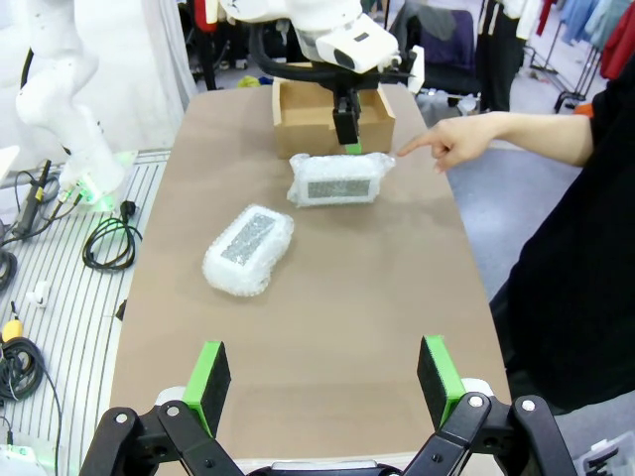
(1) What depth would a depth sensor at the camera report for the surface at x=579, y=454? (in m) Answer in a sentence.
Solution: Looking through the camera, the surface at x=579, y=454 is about 1.089 m away.
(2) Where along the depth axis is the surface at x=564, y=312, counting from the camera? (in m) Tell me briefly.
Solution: The scene depth at the surface at x=564, y=312 is 0.500 m.
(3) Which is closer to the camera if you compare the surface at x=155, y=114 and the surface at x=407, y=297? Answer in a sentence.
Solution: In this photo, of the surface at x=155, y=114 and the surface at x=407, y=297, the one closer to the camera is the surface at x=407, y=297.
